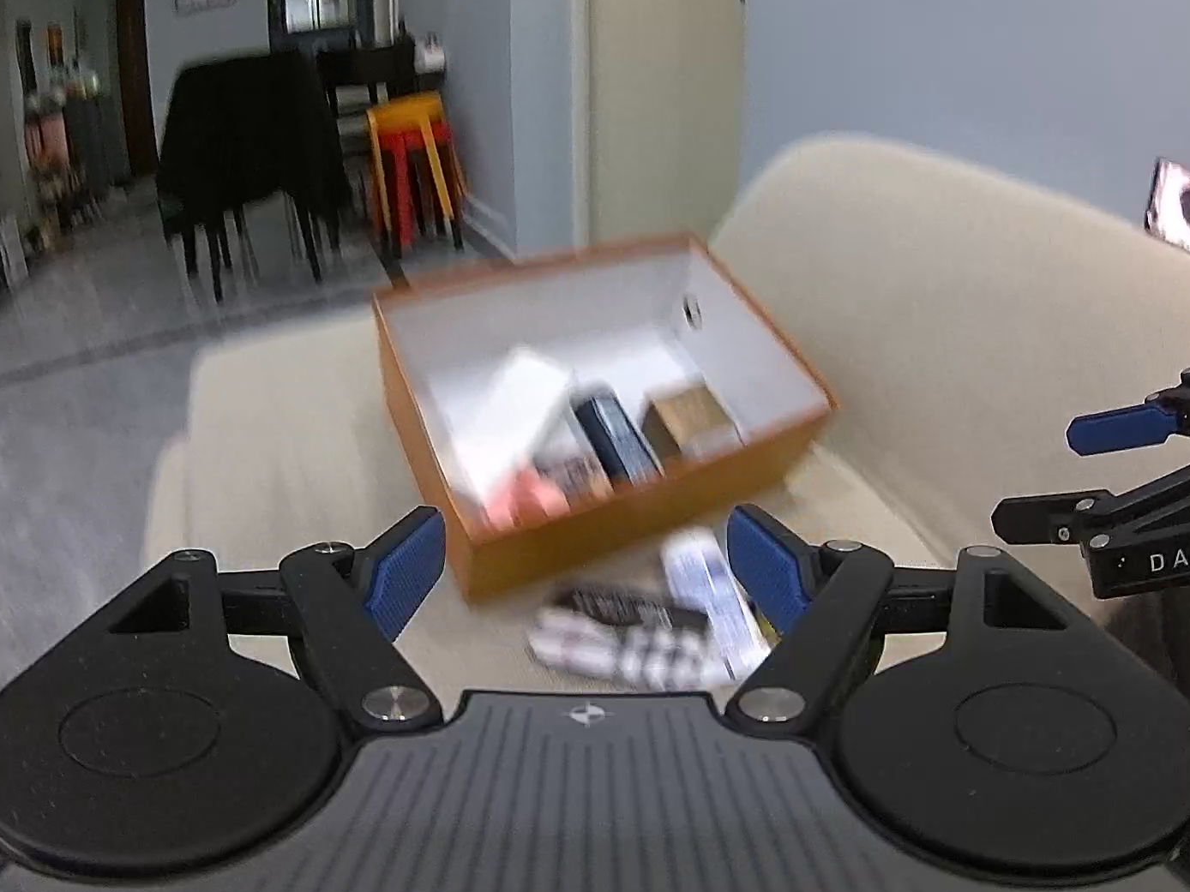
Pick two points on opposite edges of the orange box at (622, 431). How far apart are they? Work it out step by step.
Real size ~ 22.7 cm
Edge pixels: (555, 256), (661, 534)
Size in the image = sqrt((661 - 555)**2 + (534 - 256)**2) = 298 px
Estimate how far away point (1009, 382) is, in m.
0.435
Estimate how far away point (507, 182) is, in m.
2.032
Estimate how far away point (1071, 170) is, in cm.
52.5
